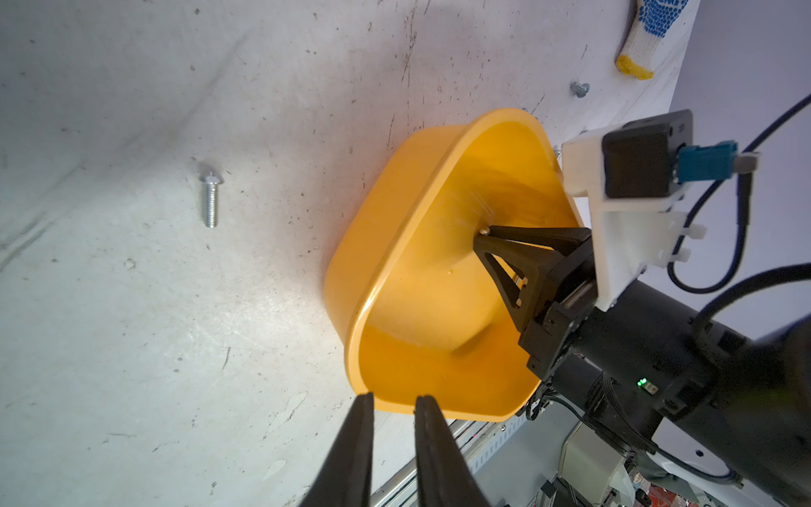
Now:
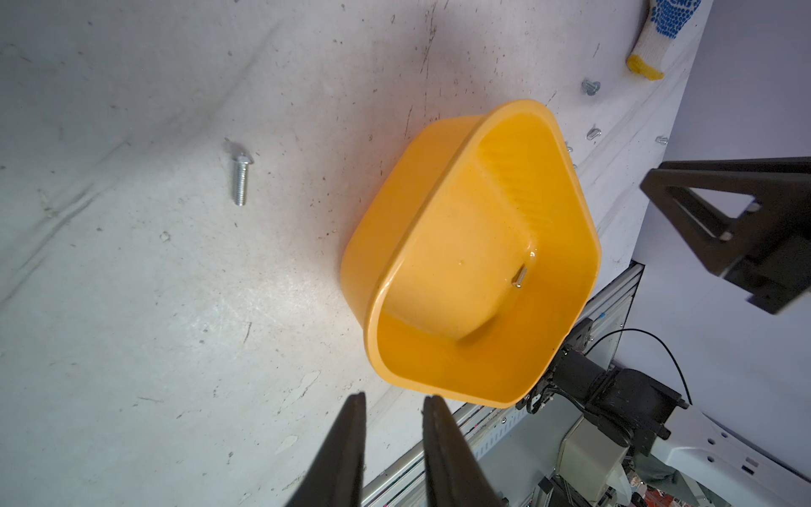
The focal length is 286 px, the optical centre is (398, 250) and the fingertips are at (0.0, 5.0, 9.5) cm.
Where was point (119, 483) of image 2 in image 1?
out of view
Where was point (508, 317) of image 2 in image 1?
[502, 325]
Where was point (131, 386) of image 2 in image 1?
[100, 422]
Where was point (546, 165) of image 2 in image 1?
[535, 172]
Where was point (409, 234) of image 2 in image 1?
[388, 254]
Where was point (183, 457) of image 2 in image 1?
[161, 491]
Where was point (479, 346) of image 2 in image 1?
[474, 357]
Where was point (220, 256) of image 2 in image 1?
[192, 280]
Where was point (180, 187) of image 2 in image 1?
[145, 211]
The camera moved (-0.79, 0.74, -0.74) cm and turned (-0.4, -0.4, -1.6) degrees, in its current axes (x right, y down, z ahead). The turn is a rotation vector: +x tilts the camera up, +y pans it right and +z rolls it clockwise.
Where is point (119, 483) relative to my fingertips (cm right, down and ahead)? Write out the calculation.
Same point in image 1: out of view, so can't triangulate
Estimated depth ~ 15.9 cm
Right of the camera ~ -15.6 cm
Down from the camera ~ 12.2 cm
Offset = (right, down, depth) - fingertips = (-15.6, 12.2, 15.9) - (0.0, 5.0, 9.5) = (-15.6, 7.2, 6.4) cm
Between the fingers? no
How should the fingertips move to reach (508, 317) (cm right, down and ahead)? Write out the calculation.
Same point in image 1: (502, 325)
Lens distortion: small
Without the rotation = (502, 325) rotated by (0.4, 0.4, 1.6) degrees = (502, 326)
Disparity in y = 326 - 317 = 9 px, too small to triangulate
Estimated depth ~ 32.1 cm
Right of the camera ~ 12.4 cm
Down from the camera ~ 7.1 cm
Offset = (right, down, depth) - fingertips = (12.4, 7.1, 32.1) - (0.0, 5.0, 9.5) = (12.4, 2.1, 22.6) cm
Between the fingers? no
